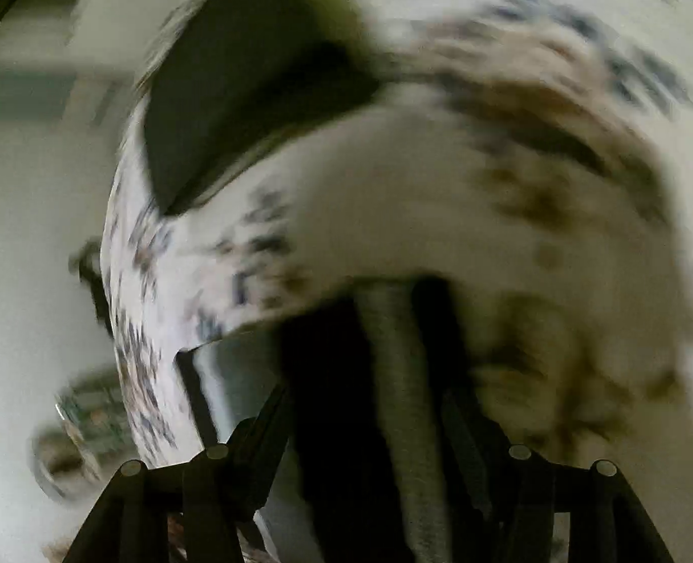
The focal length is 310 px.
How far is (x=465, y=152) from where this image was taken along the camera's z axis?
0.17 m

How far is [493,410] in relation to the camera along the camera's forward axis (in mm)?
160

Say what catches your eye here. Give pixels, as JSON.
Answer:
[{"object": "pale ribbed strip", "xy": [405, 422]}, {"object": "pale floor", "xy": [26, 280]}, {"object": "floral spread", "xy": [546, 194]}]

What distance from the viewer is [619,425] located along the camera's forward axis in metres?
0.11

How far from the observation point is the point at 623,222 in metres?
0.12

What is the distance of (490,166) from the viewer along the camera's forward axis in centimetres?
16.0

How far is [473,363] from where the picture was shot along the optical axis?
168 millimetres

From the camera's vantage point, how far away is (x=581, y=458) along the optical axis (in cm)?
12.4
